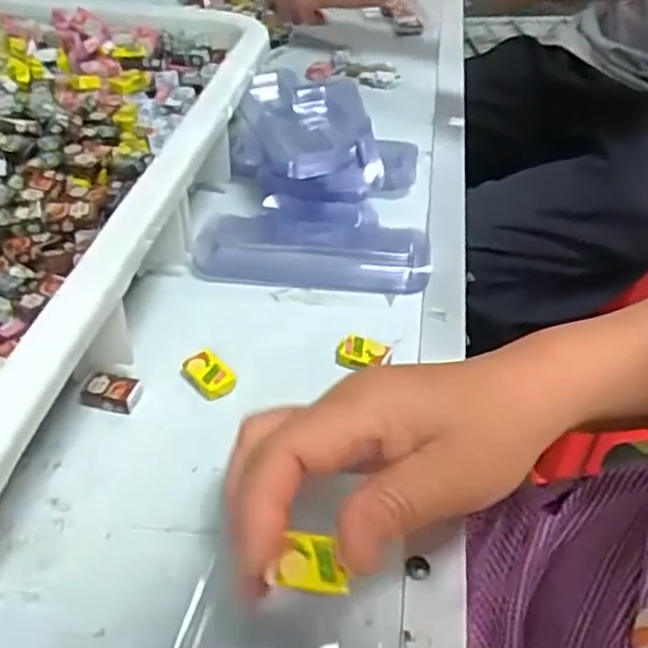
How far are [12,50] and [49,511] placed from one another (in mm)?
366

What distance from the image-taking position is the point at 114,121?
0.446m

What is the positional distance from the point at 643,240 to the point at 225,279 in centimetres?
47.1

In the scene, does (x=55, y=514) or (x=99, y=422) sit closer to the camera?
(x=55, y=514)

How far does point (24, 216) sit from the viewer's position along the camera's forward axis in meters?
0.347

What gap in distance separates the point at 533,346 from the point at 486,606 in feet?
0.410

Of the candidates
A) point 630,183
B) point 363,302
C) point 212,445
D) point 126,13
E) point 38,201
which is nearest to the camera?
point 212,445

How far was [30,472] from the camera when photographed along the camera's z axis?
0.315 m

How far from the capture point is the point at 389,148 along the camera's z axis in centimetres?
49.6

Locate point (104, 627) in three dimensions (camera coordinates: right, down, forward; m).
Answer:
(-0.081, 0.113, 0.269)

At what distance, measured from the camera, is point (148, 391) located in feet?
1.144

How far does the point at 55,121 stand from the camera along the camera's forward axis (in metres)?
0.414

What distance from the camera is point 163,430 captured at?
0.334 metres

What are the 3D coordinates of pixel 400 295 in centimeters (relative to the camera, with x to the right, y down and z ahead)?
(4.5, -1.7, 40.4)

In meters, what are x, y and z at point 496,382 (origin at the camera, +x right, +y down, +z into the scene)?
(0.066, 0.022, 0.267)

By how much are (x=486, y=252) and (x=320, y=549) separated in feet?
1.489

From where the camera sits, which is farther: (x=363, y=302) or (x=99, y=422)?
(x=363, y=302)

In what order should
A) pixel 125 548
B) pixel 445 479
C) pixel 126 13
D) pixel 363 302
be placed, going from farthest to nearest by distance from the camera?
pixel 126 13 → pixel 363 302 → pixel 125 548 → pixel 445 479

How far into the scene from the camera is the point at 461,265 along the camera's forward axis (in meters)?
0.442

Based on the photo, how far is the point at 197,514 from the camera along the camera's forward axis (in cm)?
30.3

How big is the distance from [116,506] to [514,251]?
45.9 centimetres

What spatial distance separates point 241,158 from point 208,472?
24.4 cm
